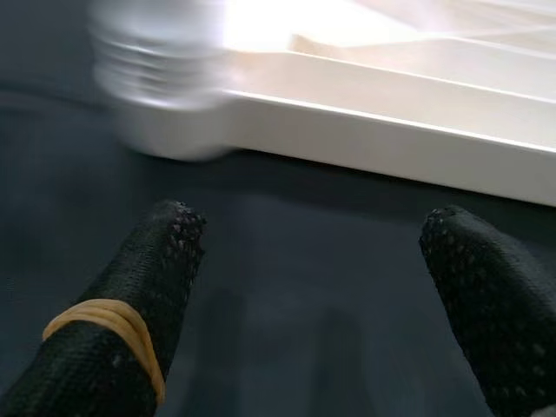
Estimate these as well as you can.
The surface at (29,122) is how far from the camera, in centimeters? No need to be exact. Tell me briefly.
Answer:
Estimated at 20 cm.
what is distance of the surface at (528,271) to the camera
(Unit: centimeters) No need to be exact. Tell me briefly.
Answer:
7 cm, roughly.
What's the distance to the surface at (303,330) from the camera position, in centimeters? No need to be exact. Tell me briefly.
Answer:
Looks like 15 cm.
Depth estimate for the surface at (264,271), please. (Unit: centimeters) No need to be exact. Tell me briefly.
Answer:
Roughly 16 cm.
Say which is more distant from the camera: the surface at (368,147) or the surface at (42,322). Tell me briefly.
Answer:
The surface at (368,147), I'd say.
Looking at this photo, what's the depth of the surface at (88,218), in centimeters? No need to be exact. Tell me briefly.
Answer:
Somewhere near 16 cm.
